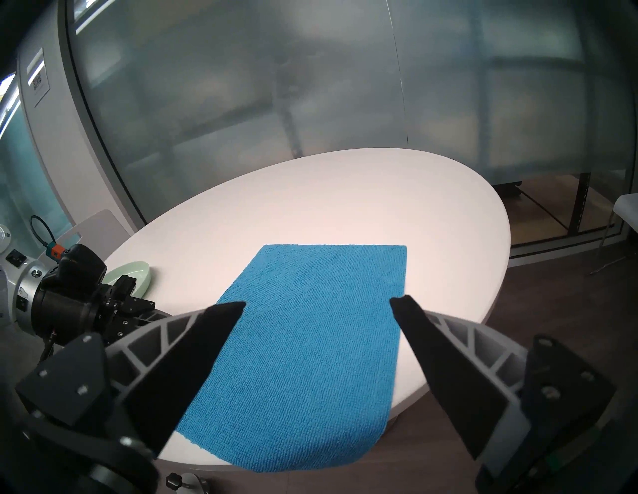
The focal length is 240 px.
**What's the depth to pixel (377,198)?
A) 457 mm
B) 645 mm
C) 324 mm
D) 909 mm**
A) 457 mm

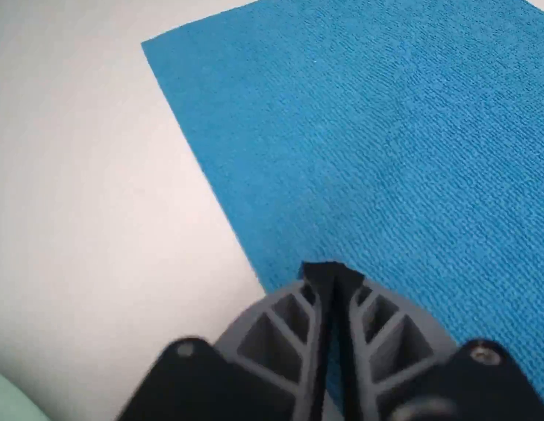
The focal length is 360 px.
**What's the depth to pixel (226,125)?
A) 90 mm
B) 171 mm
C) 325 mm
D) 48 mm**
B) 171 mm

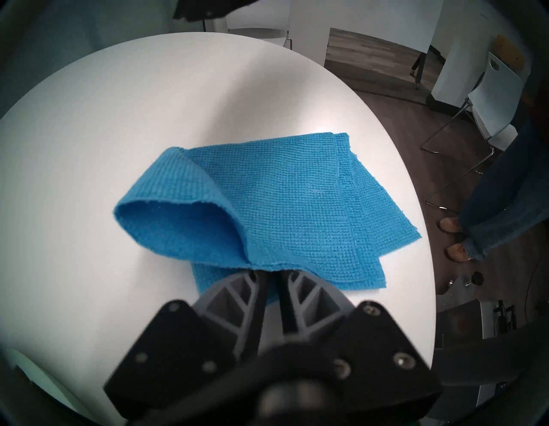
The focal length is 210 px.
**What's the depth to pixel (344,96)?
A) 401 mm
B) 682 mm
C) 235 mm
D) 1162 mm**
C) 235 mm

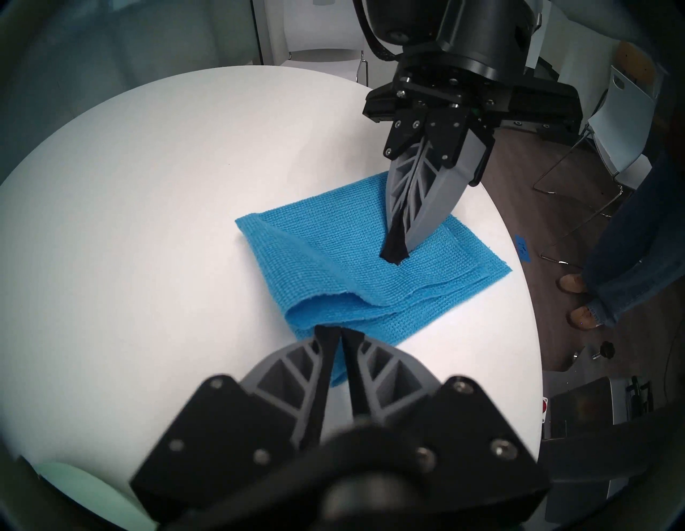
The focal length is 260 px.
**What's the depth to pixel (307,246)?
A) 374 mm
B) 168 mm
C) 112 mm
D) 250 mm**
B) 168 mm

